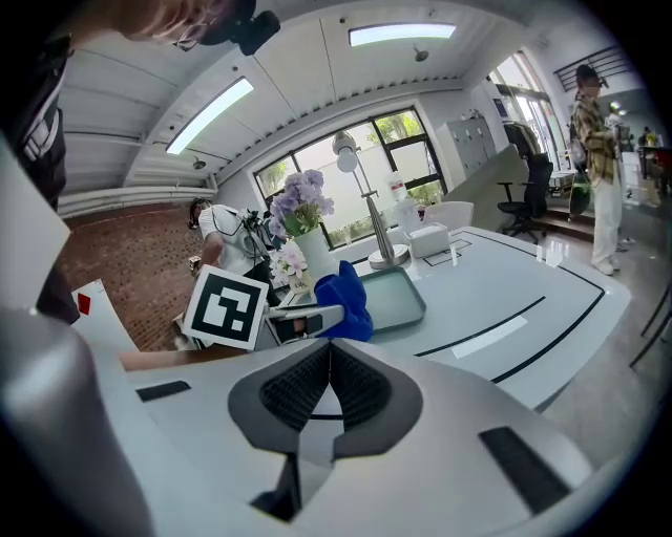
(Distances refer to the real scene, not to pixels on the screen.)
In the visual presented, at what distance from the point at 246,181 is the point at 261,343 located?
140.70 inches

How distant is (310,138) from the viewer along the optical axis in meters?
2.536

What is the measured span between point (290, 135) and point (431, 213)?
279.2 cm

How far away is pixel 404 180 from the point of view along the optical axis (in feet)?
8.888

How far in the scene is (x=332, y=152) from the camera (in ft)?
8.827

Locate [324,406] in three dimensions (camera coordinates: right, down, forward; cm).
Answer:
(-1.3, 19.5, 17.5)

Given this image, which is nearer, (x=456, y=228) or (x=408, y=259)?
(x=408, y=259)

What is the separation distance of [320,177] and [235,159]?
3.527m

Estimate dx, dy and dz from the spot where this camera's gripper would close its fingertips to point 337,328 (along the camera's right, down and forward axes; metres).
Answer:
(0.012, 0.043, 0.119)

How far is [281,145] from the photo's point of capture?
2.459 metres

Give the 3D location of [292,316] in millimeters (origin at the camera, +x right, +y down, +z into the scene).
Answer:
(-46, 57, 167)

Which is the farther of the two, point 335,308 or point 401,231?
point 401,231

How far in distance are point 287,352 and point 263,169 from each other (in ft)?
12.416

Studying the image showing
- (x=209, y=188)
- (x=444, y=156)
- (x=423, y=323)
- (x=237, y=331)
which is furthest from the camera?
(x=209, y=188)

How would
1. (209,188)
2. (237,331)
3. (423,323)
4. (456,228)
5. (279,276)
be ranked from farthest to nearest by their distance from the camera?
(209,188) > (456,228) > (279,276) > (423,323) > (237,331)

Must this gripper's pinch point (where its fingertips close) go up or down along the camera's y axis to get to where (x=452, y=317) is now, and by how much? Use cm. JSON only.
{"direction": "down", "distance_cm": 3.5}

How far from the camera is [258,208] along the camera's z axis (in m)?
2.895

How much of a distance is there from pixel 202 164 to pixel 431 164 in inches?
154.15

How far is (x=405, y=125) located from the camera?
2.330 metres

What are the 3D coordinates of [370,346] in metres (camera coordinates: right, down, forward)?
(0.022, 0.051, 0.090)

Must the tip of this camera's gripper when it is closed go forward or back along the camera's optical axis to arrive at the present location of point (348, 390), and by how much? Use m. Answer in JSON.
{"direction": "back", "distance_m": 0.022}

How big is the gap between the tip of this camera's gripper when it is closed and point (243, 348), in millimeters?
77

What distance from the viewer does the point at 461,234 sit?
0.490 metres

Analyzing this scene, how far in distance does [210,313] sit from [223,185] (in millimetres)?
3930

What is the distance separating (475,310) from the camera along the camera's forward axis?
207mm

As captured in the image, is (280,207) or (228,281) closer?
(228,281)

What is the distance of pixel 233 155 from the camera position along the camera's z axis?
2.391 m
